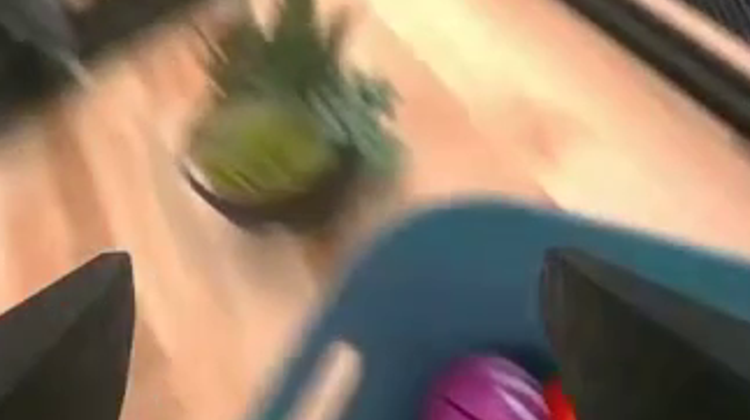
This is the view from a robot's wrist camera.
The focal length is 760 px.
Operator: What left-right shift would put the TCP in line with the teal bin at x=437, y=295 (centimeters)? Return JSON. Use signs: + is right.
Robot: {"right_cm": 5.6}
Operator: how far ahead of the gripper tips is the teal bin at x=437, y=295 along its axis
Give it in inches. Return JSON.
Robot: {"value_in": 6.3}
